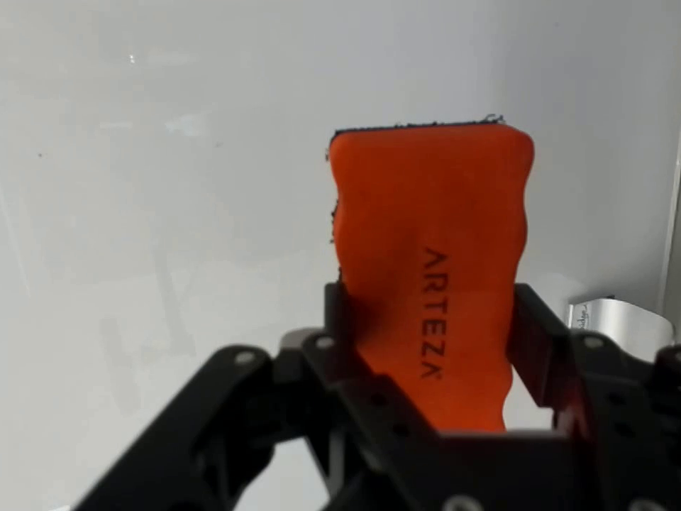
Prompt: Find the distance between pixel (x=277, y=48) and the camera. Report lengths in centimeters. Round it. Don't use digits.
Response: twenty-five centimetres

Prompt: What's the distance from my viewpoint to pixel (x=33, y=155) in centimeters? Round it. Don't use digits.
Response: twenty-three centimetres

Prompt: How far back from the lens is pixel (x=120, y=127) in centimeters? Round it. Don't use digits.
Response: twenty-four centimetres

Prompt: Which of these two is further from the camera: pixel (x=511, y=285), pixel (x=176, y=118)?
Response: pixel (x=176, y=118)

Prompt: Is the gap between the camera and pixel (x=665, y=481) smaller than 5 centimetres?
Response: no

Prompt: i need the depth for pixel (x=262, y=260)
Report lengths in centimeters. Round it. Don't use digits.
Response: twenty-eight centimetres

